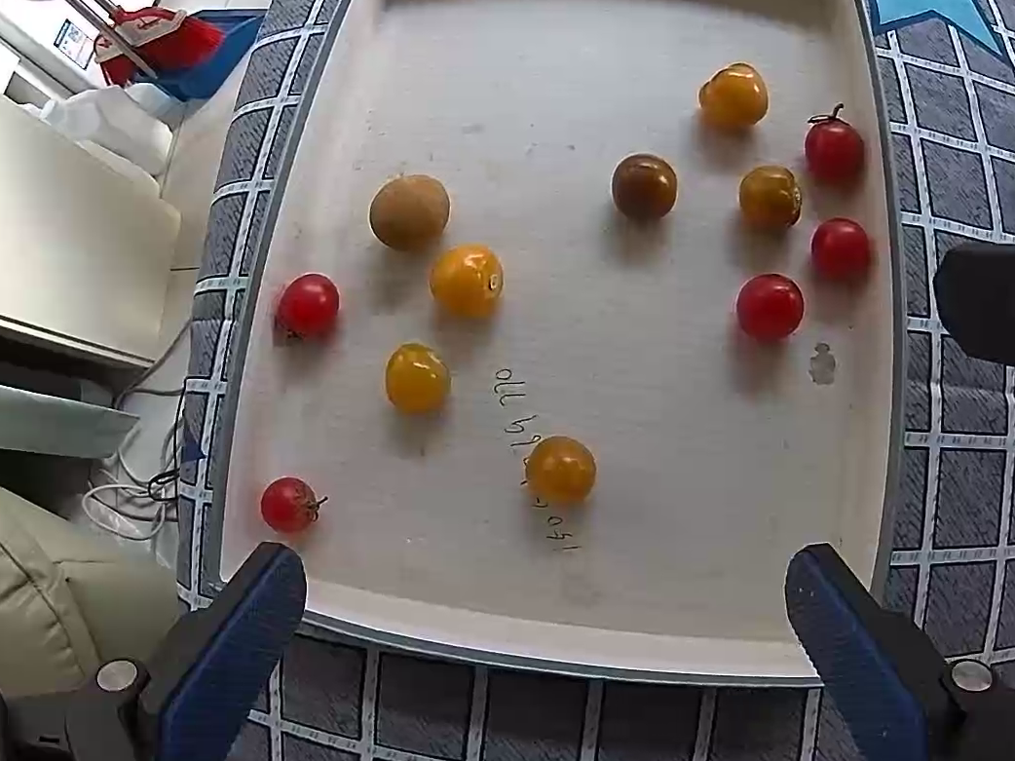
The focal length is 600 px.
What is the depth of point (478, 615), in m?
0.192
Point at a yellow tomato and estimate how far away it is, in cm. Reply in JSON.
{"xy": [466, 277], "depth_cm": 18.9}
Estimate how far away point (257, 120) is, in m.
0.234
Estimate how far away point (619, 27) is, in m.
0.223
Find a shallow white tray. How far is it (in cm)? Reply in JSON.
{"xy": [508, 48], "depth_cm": 22.6}
